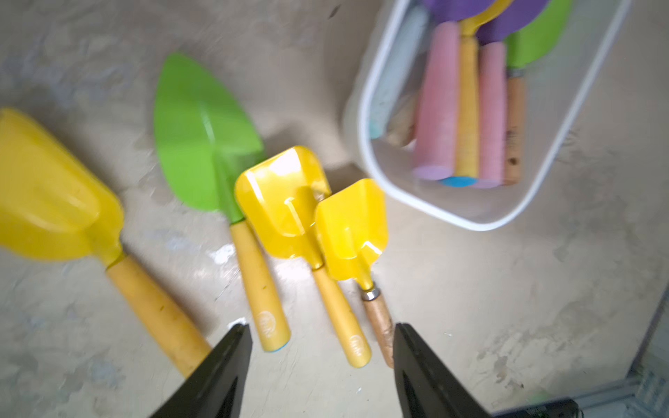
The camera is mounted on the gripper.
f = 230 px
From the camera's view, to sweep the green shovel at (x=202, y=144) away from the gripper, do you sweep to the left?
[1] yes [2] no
1
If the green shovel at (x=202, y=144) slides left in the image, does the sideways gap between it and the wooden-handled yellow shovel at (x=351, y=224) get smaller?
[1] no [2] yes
1
